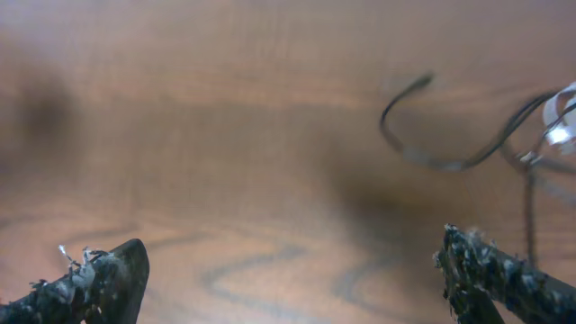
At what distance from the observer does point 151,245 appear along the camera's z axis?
1.077 feet

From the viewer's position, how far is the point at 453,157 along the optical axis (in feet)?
1.066

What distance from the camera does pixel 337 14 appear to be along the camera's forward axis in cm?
44.4

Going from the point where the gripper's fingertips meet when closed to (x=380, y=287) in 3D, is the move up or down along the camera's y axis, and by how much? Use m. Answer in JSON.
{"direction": "down", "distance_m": 0.087}

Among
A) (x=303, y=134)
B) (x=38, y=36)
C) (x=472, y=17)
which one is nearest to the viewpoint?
(x=303, y=134)

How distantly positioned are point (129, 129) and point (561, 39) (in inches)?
22.91

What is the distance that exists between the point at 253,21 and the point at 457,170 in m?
0.364

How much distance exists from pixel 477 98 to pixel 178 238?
0.390 m

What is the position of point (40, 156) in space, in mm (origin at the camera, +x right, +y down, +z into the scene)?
(-342, -6, 403)

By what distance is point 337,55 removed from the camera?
410 mm

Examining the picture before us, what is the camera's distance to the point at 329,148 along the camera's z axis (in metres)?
0.350

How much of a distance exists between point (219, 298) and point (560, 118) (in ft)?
1.387

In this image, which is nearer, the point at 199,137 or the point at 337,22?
the point at 199,137

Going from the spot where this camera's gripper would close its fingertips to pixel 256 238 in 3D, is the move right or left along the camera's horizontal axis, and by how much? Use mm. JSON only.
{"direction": "left", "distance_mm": 32}

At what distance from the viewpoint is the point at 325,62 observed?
0.408 metres

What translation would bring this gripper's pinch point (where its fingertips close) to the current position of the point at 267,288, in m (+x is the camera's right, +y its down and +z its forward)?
(-0.018, 0.094, 0.199)

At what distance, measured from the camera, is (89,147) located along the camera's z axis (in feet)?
1.309

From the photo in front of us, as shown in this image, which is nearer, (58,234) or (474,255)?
(474,255)

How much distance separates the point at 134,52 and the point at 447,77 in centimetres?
46.7

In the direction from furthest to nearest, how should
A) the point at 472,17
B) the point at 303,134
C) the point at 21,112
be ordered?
the point at 21,112
the point at 472,17
the point at 303,134

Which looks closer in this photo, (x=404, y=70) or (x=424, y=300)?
(x=424, y=300)

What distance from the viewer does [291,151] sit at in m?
0.355

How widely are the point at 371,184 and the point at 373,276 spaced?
96 mm

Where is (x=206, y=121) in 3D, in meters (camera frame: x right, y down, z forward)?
(-0.106, -0.053, 0.391)

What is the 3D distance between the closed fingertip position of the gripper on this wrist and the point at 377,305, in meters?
0.224

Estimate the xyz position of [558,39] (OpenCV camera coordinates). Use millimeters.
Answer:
(351, -156, 373)

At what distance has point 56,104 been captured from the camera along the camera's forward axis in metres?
0.442
